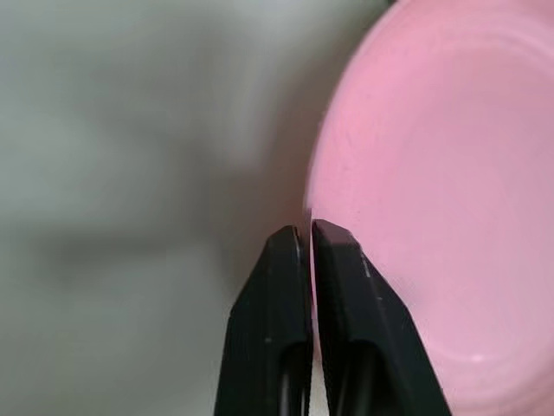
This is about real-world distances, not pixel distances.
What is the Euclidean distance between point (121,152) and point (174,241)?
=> distance from point (121,152) to point (174,241) is roughly 0.033 meters
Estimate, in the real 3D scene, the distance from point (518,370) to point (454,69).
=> Between point (518,370) and point (454,69), the distance is 0.131 meters.
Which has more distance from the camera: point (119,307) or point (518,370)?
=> Measured from the camera, the farther of point (518,370) and point (119,307) is point (518,370).
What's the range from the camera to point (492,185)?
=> Measured from the camera, point (492,185) is 0.140 meters away.
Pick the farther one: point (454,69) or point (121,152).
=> Of point (454,69) and point (121,152), the one farther from the camera is point (454,69).
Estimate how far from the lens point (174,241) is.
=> The estimated depth of point (174,241) from the camera is 0.111 meters.
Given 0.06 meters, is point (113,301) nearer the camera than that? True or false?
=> False
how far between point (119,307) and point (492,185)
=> The 3D distance between point (119,307) and point (492,185) comes to 0.147 meters.
